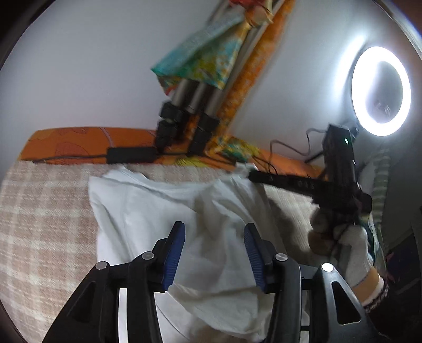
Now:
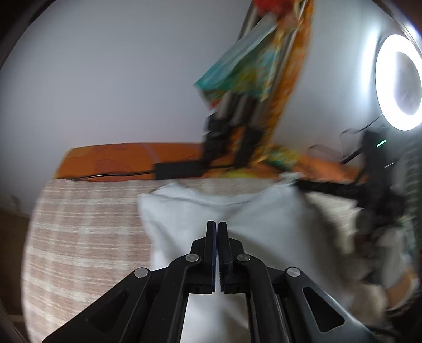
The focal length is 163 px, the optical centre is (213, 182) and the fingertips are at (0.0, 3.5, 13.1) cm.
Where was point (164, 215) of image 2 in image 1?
[111, 199]
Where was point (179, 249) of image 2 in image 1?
[124, 234]
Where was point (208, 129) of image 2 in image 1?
[162, 115]
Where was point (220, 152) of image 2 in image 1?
[174, 139]
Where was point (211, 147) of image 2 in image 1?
[165, 134]
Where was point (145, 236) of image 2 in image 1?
[93, 219]
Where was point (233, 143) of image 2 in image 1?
[189, 131]
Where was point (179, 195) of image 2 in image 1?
[128, 180]
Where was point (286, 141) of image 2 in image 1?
[245, 134]
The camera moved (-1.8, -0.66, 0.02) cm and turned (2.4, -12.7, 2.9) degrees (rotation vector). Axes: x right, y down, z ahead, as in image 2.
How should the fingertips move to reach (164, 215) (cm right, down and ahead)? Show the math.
Same point in image 1: (111, 199)
Lens distortion: too large to triangulate
Estimated depth ≈ 15.7 cm
Right of the camera ≈ -5.0 cm
Down from the camera ≈ 3.3 cm
From the fingertips = (right, down, depth) - fingertips = (-5.0, 3.3, 15.7) - (0.0, 3.5, 13.1) = (-5.0, -0.2, 2.6) cm
Between the fingers? no
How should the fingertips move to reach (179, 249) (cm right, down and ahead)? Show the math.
Same point in image 1: (124, 234)
Lens distortion: too large to triangulate
Estimated depth ≈ 13.7 cm
Right of the camera ≈ -3.1 cm
Down from the camera ≈ 6.1 cm
From the fingertips = (right, down, depth) - fingertips = (-3.1, 6.1, 13.7) - (0.0, 3.5, 13.1) = (-3.1, 2.6, 0.6) cm
Between the fingers? no
